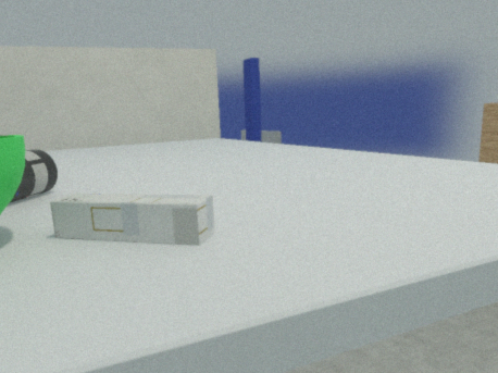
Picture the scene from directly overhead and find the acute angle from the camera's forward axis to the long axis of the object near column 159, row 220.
75°.

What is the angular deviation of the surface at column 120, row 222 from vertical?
0°.

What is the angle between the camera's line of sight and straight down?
80°.

